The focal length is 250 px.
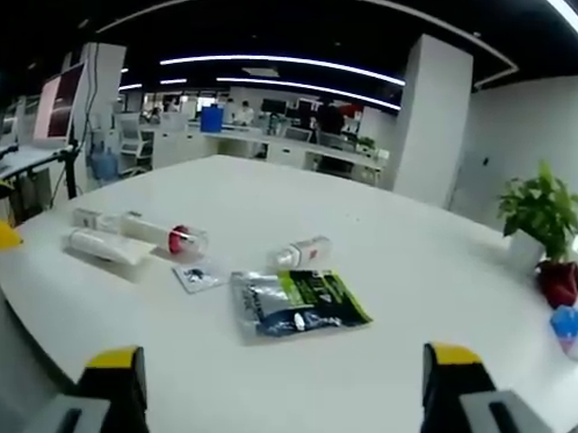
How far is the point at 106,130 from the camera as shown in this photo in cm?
276.2

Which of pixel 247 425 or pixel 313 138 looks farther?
pixel 313 138

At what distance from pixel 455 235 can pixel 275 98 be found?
5.267m

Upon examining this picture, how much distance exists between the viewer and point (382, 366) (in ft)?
0.663

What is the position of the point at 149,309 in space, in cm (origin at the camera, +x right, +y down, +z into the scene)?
(-15.3, 9.8, 22.1)

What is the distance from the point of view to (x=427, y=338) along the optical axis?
0.244 m

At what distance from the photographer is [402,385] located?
0.177 m

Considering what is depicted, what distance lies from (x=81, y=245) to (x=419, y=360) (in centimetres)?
47.6

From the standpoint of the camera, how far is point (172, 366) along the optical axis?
0.543 feet

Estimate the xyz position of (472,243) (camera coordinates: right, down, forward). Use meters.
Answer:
(0.632, 0.074, 0.661)

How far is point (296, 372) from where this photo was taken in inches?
7.40

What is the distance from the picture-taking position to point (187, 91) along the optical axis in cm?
480.4

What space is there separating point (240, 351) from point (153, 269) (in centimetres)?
17.1

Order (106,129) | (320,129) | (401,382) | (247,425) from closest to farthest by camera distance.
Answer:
(247,425), (401,382), (106,129), (320,129)

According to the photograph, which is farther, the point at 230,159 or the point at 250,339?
the point at 230,159

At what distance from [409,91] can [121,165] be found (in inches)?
152.16

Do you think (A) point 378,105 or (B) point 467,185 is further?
(A) point 378,105

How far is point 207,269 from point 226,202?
0.930 ft

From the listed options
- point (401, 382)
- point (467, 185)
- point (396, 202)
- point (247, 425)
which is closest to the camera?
point (247, 425)

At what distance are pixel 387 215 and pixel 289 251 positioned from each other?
47.4cm

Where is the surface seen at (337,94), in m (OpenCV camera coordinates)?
(1.071, -2.745, 4.910)

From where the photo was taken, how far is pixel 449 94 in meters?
1.958

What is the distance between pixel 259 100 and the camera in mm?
5142
